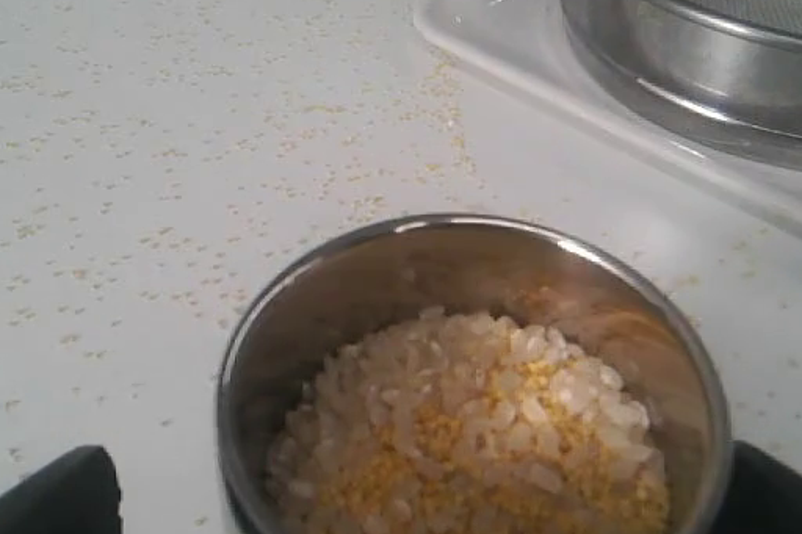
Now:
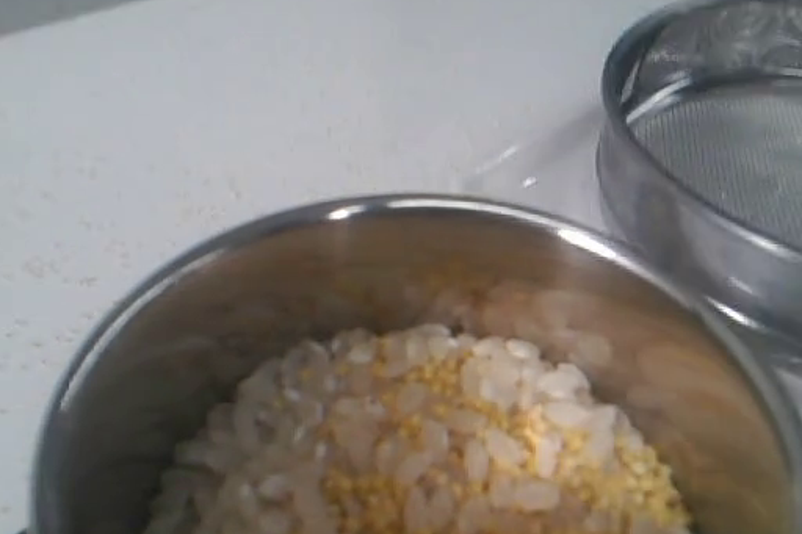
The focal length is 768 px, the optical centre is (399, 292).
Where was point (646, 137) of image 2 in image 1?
out of view
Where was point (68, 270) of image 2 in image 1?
[45, 86]
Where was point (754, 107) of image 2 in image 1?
out of view
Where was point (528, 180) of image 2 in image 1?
[496, 1]
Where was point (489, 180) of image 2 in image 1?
[456, 1]
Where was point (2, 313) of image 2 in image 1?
out of view
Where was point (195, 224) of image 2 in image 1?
[166, 47]
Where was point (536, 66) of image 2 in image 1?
out of view
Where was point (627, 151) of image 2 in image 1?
out of view
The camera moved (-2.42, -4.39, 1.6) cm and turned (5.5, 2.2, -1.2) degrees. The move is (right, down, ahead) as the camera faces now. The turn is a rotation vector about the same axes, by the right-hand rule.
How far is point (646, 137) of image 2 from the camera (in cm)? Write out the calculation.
Same point in image 1: out of view, so can't triangulate
Depth ≈ 35.3 cm
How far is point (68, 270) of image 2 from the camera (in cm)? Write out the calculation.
Same point in image 1: (45, 86)
Lens distortion: small
With the camera's turn undone = (45, 86) rotated by (-5.5, -2.2, 1.2) degrees = (20, 153)
Disparity in y = 153 - 270 = -117 px
Pixels from centre = 153 - 292 = -139 px
Depth = (focal length · move down - pixels from centre · move ahead) / disparity = (768 · (-4.39) - (-139) · 1.6) / (-117) = (-3371.52 - (-222.4)) / (-117) = -3149.12 / (-117) = 26.9 cm
